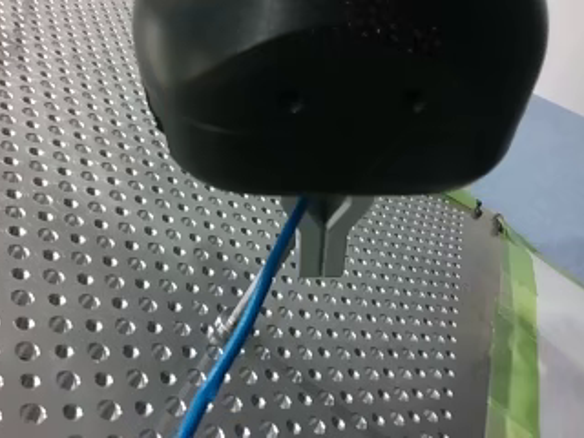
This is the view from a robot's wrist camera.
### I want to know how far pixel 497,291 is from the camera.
about 0.505 m

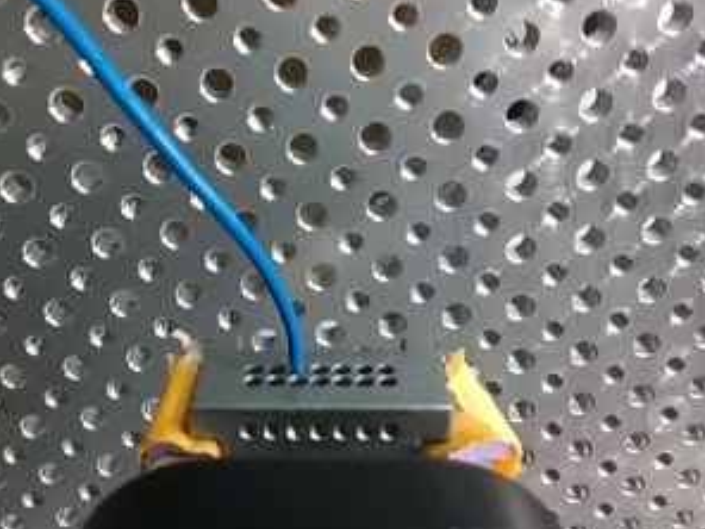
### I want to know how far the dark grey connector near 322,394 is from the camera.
about 0.114 m

